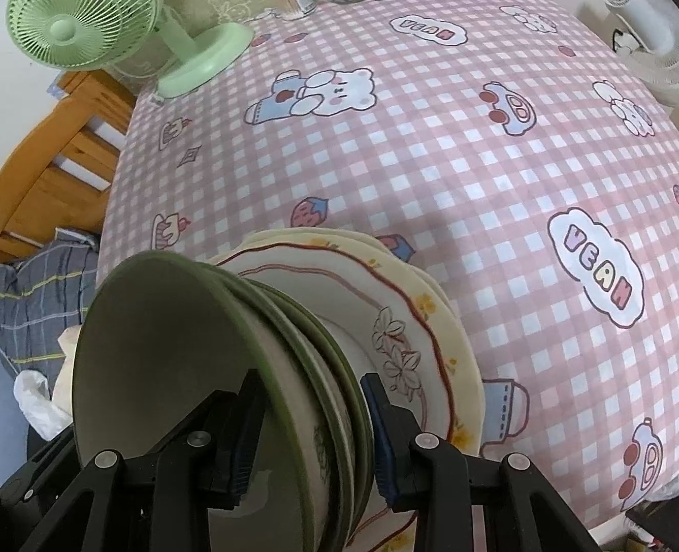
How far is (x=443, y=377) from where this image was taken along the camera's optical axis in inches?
4.91

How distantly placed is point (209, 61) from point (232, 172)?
0.748 feet

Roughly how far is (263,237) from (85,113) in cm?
59.6

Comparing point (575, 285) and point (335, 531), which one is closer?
point (335, 531)

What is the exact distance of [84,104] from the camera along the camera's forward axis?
1.267 ft

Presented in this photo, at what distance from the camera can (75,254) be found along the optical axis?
2.175 ft

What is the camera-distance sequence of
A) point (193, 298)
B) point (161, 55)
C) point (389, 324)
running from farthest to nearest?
point (161, 55) → point (389, 324) → point (193, 298)

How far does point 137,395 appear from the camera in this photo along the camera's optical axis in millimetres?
114

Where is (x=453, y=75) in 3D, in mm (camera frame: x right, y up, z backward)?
(111, 189, -237)

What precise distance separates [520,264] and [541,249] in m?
0.021

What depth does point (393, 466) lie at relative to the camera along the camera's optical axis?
0.068m

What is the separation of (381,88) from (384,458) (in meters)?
0.286

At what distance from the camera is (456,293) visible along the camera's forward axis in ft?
0.606

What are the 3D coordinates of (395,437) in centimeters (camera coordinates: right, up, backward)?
(1.6, -4.5, -7.8)

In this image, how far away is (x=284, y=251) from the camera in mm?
162

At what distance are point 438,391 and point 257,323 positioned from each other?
0.090m

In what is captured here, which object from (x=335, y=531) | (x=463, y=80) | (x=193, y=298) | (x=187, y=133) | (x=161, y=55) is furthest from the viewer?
(x=161, y=55)

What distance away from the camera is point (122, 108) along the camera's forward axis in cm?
44.0

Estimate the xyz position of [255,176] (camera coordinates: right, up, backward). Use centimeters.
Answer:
(-7.2, 8.8, -25.6)

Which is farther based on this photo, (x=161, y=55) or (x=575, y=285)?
(x=161, y=55)

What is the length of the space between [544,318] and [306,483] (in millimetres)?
175

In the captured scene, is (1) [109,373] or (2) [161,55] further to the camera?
(2) [161,55]

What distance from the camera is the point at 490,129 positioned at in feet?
0.693
